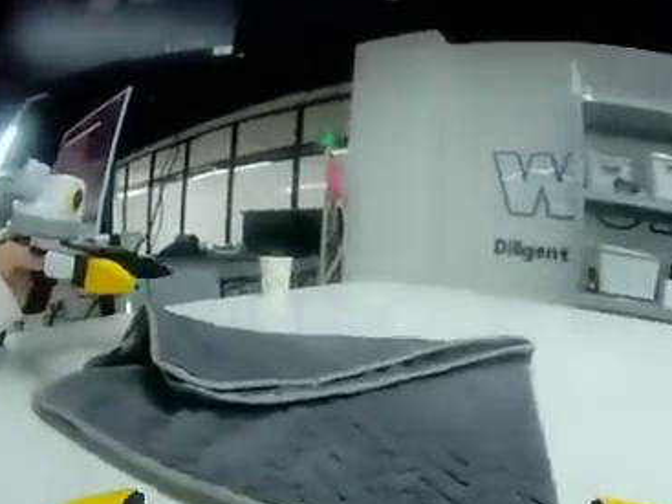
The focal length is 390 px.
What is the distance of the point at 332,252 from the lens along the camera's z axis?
2950mm

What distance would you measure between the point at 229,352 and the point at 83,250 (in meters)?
0.215

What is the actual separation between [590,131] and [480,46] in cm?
106.3

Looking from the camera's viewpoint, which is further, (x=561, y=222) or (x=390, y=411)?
(x=561, y=222)

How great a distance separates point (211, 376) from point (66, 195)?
0.251 metres

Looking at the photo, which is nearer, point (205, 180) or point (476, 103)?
point (476, 103)

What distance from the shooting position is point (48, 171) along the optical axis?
309 mm

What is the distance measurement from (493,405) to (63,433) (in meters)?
0.306

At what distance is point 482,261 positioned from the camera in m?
2.623

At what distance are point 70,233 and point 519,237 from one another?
8.688 feet

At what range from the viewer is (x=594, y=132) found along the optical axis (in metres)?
2.133

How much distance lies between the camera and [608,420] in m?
0.235

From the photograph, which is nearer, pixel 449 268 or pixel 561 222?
pixel 561 222

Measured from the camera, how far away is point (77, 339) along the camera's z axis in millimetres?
420

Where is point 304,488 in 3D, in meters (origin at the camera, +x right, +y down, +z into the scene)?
(-0.015, 0.103, 0.148)

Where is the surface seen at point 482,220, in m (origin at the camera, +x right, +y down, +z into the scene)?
(1.030, -0.248, 2.623)

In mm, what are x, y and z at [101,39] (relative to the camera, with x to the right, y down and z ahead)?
(-428, -419, 544)

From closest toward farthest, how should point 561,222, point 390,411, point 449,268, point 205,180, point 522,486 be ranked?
point 522,486 → point 390,411 → point 561,222 → point 449,268 → point 205,180

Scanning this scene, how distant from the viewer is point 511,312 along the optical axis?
0.759 metres

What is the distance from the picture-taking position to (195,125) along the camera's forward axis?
468.7cm

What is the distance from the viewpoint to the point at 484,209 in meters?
2.616

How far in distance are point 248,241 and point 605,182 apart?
3.470 metres

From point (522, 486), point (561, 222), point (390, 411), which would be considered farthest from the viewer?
point (561, 222)
